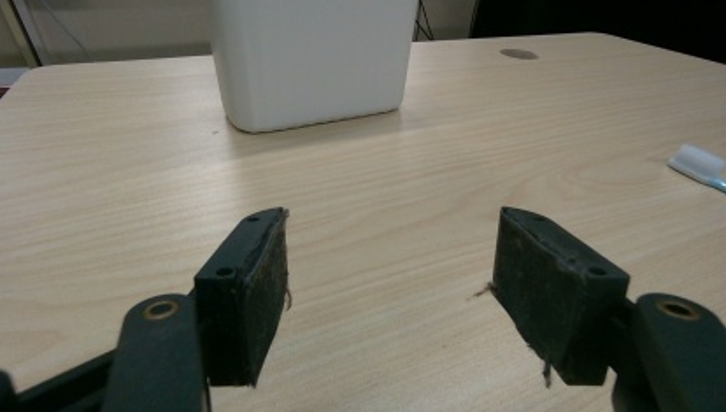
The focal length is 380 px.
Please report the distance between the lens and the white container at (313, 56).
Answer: 0.255 meters
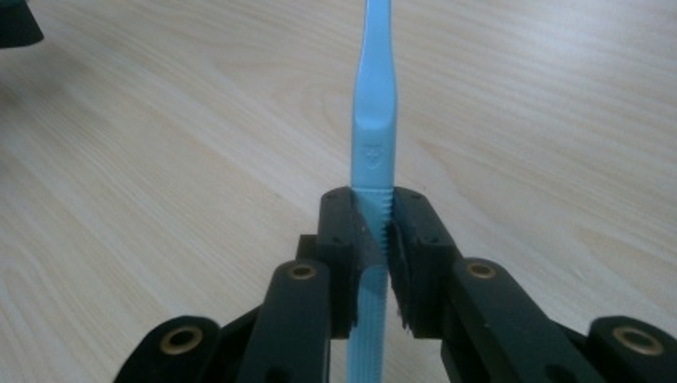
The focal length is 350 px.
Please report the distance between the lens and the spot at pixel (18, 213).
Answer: 0.210 meters
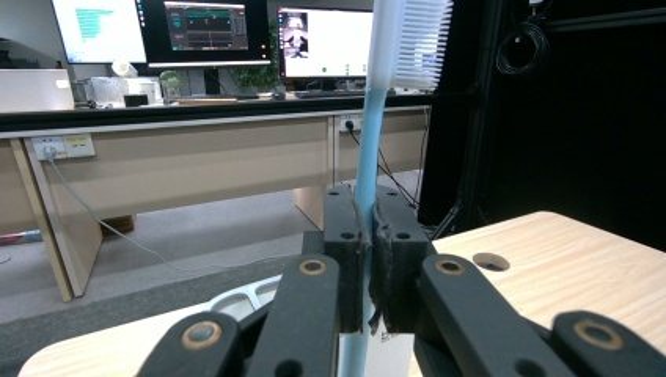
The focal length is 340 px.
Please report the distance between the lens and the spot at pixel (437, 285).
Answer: 0.066 meters
